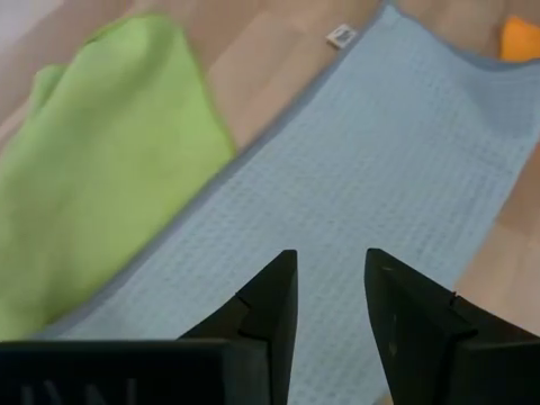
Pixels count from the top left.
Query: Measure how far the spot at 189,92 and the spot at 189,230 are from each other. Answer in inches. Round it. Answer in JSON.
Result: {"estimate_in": 4}
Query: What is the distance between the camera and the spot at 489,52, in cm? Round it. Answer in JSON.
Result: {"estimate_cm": 32}
